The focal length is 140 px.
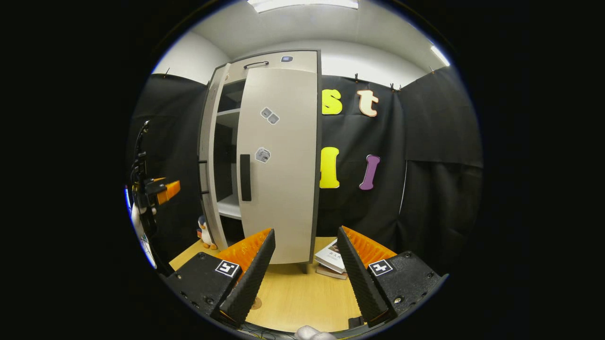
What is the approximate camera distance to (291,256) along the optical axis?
468mm

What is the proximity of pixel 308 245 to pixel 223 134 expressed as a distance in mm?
700

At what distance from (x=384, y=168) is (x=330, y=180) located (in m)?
0.441

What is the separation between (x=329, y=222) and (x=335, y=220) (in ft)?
0.172

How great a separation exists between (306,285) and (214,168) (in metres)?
0.735

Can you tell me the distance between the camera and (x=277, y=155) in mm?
389

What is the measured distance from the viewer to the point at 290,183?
41.0cm

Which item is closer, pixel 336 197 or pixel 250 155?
pixel 250 155

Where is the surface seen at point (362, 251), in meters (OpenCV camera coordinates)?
(0.049, 0.066, 0.096)

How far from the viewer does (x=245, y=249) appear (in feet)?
0.334

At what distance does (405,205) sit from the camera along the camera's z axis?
932 mm

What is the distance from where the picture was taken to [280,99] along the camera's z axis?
0.349m

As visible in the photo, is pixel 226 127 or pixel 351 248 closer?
pixel 351 248

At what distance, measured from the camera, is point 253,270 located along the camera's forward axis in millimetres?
76

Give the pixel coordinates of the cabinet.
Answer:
(264,61)

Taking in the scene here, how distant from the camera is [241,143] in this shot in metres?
0.364

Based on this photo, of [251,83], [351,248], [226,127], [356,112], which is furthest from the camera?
[356,112]

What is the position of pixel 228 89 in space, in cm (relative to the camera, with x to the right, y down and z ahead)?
(-35.6, -49.9, 45.3)
